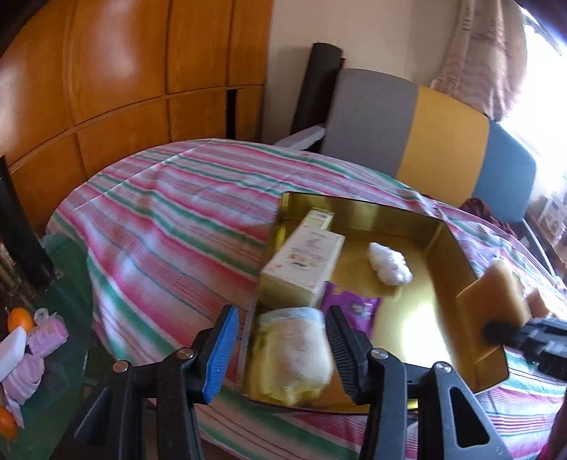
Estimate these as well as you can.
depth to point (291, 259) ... 0.214 m.
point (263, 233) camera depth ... 0.327 m.
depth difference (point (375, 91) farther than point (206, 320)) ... 0.623 m.
